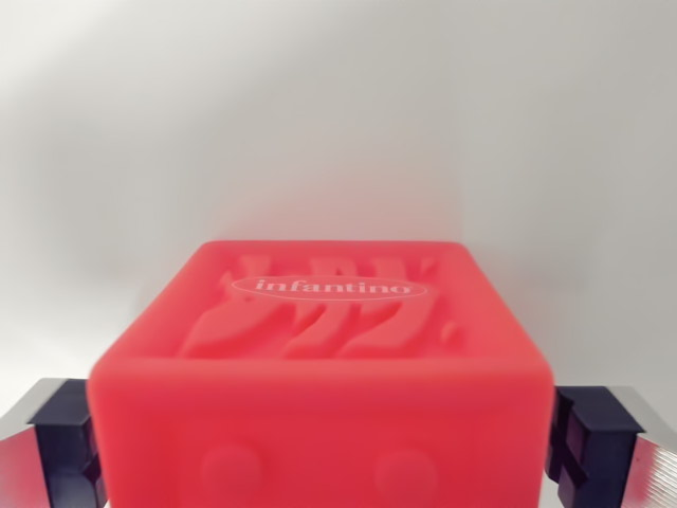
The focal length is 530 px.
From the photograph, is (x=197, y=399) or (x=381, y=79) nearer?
(x=197, y=399)

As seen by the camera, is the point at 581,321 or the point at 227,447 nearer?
the point at 227,447

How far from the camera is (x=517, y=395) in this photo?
66 mm

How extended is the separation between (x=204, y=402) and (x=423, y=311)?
34 mm

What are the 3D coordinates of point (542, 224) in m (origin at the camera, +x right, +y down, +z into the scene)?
(0.039, -0.006, 0.108)

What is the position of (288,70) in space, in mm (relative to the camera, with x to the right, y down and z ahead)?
(-11, -34, 99)

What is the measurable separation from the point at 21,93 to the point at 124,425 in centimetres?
7.1

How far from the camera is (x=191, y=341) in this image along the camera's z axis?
0.236 ft

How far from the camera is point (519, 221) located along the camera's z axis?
0.353 ft

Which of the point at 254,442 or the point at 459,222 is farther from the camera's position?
the point at 459,222

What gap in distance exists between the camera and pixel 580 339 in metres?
0.12

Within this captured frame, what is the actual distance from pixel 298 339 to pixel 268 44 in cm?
5.6

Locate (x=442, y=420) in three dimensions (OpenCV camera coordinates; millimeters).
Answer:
(12, 20, 66)

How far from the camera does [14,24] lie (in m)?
0.10

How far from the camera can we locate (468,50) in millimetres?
98

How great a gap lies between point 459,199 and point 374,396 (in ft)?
0.17

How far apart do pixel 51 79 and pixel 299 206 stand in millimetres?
51

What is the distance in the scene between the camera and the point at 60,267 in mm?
111

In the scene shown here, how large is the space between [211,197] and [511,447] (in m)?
0.07

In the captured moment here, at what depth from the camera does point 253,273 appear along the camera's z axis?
0.10 meters

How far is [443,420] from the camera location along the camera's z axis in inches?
2.60
